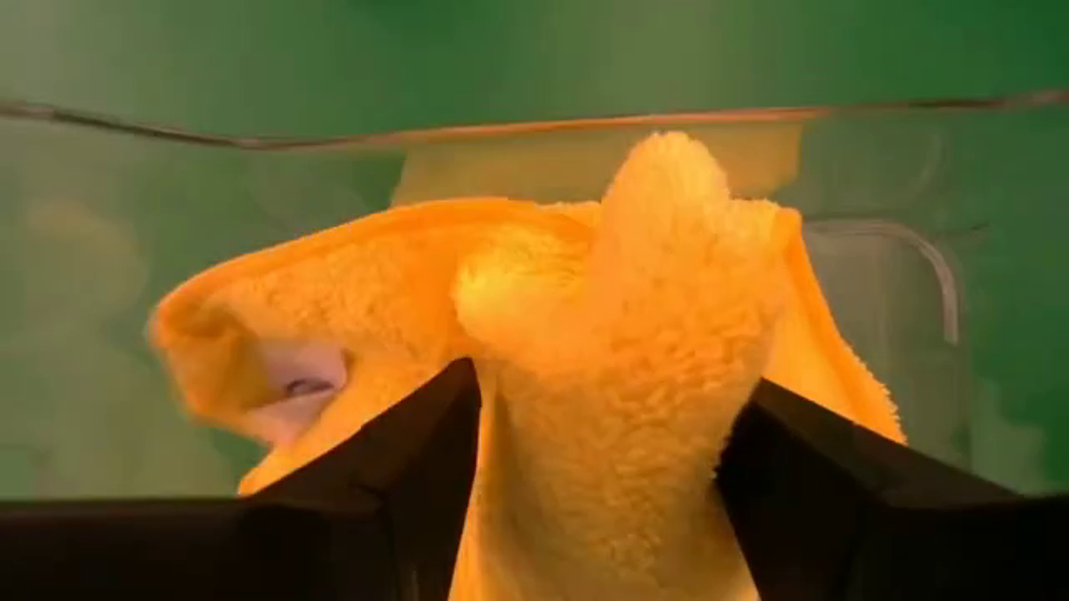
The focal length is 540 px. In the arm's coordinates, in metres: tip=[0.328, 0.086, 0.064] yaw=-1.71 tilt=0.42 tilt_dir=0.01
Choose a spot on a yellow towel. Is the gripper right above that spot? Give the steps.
Yellow towel: pixel (628, 303)
Spot straight below the gripper: (587, 394)
Offset right in the image ≈ 0.006 m
Offset up in the image ≈ 0.017 m
Image right, in the arm's axes = (cos(yaw), sin(yaw)) = (cos(-1.71), sin(-1.71)) = (-0.139, -0.990)
Image up, in the arm's axes = (-sin(yaw), cos(yaw)) = (0.990, -0.139)
Move = offset right × image right + offset up × image up = 0.006 × (-0.139, -0.990) + 0.017 × (0.990, -0.139) = (0.016, -0.008) m
New position = tip + move = (0.328, 0.086) + (0.016, -0.008) = (0.344, 0.078) m
Distance to move = √(0.016² + (-0.008)²) = 0.018 m
Lined up (within 0.02 m)? 0.018 < 0.02, so yes
